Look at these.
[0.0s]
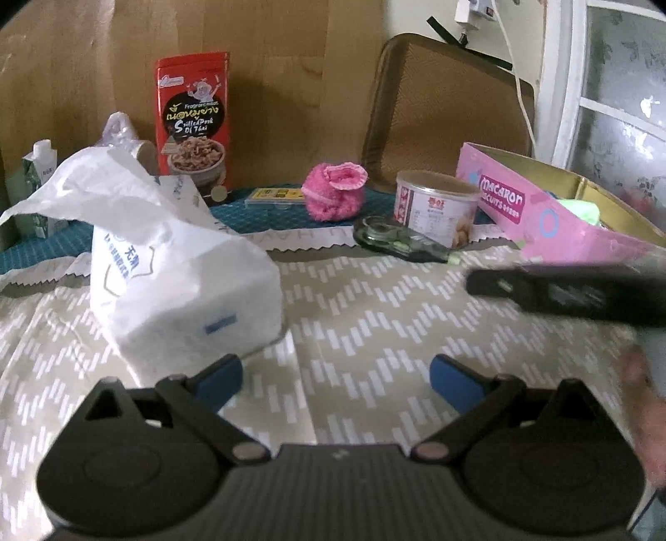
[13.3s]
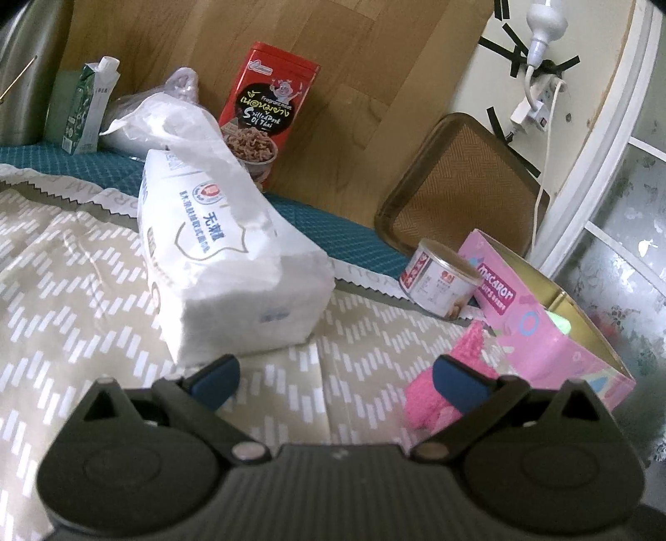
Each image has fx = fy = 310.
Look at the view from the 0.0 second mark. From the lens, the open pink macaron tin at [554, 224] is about 23 cm away.
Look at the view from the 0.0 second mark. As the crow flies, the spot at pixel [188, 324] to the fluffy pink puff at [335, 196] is 20 cm.
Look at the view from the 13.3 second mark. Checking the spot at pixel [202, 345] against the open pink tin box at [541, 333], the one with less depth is the spot at pixel [202, 345].
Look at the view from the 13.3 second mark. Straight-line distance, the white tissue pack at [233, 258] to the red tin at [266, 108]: 26 cm.
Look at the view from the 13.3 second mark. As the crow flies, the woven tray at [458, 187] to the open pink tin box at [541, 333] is 33 cm.
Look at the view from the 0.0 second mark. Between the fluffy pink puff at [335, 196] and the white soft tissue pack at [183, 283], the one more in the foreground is the white soft tissue pack.
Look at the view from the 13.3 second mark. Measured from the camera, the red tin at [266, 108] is 30 cm away.
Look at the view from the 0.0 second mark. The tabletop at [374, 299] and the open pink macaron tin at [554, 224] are 19 cm apart.
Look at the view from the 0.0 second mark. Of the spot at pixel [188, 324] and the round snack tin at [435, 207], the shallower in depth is the spot at pixel [188, 324].
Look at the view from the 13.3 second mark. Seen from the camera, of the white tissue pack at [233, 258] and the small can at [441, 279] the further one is the small can.
